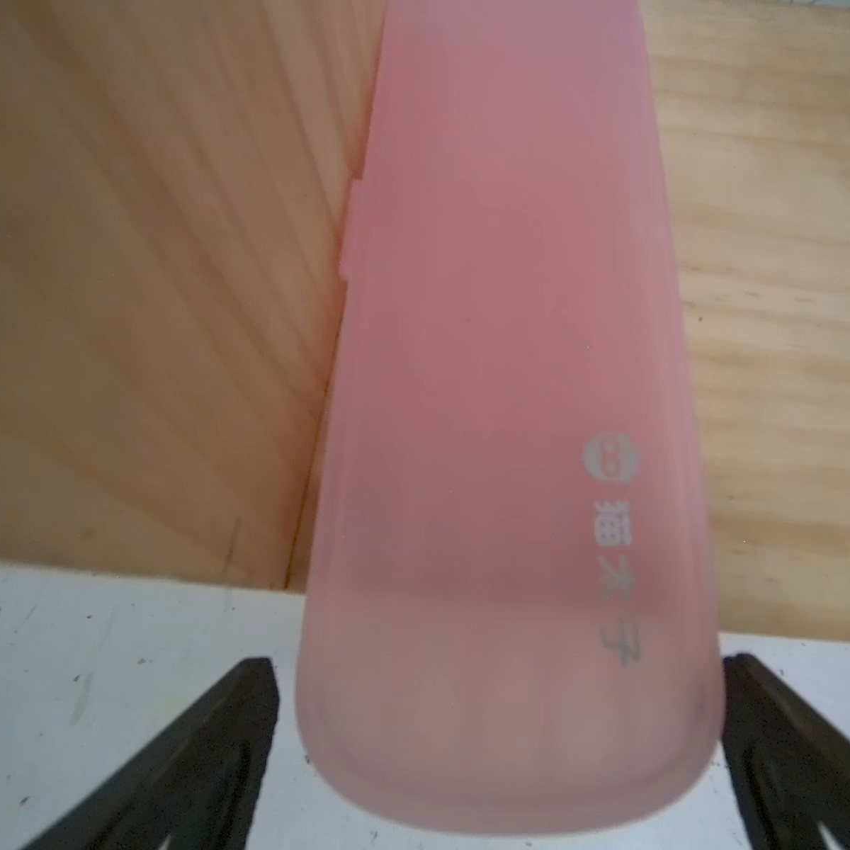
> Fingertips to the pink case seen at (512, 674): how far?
0.02 meters
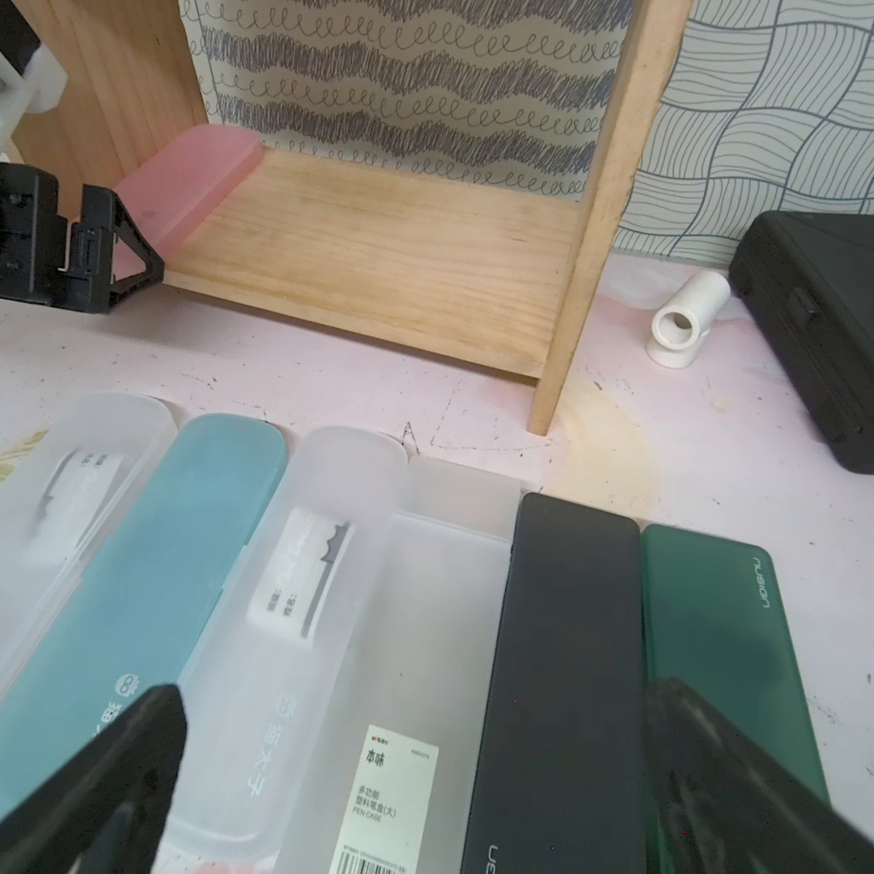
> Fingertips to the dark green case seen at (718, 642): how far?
0.22 meters
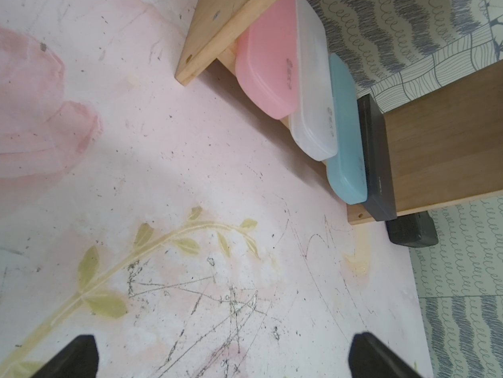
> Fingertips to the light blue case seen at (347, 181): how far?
0.27 meters
